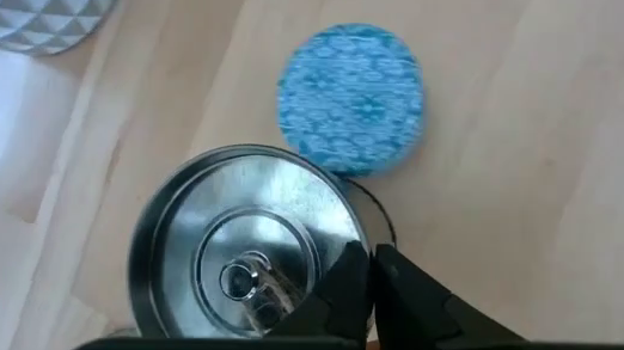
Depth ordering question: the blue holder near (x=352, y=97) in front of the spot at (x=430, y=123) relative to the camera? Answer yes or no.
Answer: Yes.
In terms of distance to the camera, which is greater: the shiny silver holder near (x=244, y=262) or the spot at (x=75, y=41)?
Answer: The spot at (x=75, y=41).
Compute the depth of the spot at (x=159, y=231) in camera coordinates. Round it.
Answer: 14 cm.
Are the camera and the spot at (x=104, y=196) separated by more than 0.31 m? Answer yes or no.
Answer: No.
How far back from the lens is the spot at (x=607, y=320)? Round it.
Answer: 15 cm.
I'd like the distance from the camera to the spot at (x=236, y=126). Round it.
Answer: 22 cm.
